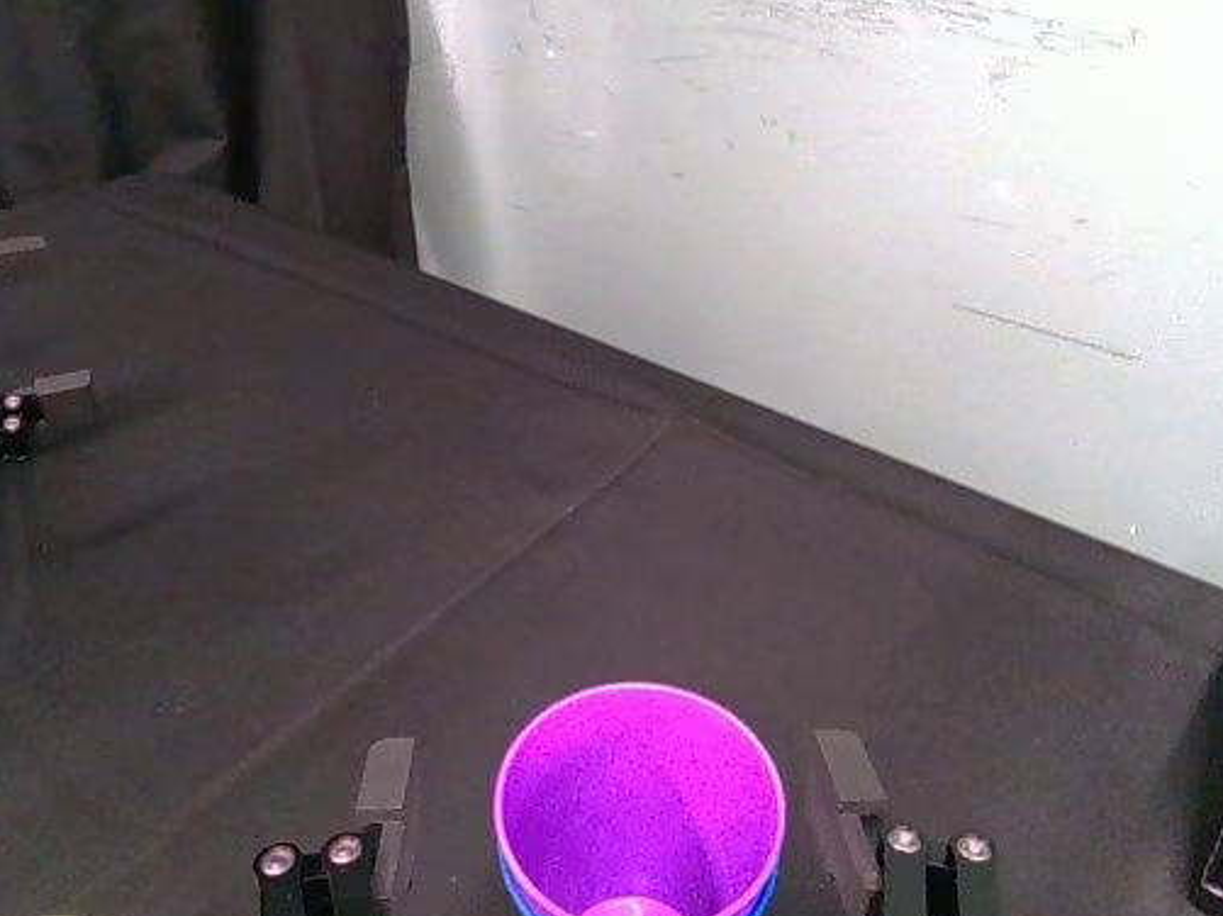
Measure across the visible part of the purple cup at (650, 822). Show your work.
Actual size ~ 6.6 cm
Endpoints: (495, 822), (785, 822)
Size in pixels = 785 - 495 = 290 px
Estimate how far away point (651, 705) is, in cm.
24.4
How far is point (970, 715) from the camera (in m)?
0.34
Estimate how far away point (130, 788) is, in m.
0.33
